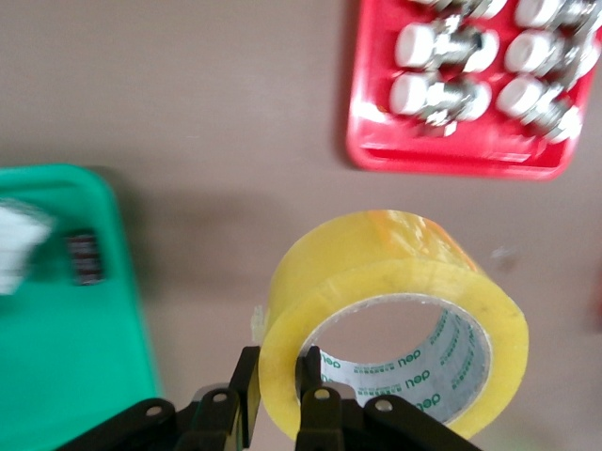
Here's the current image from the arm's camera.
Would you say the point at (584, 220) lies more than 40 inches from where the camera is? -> No
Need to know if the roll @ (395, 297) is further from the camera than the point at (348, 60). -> No
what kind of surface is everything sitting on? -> it's all on a plain, smooth greyish-beige surface.
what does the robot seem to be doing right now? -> gripping a roll of tape
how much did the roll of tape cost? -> can't tell from the photo
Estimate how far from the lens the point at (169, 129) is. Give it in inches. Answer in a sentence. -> Measured from the camera, the point at (169, 129) is 14.3 inches away.
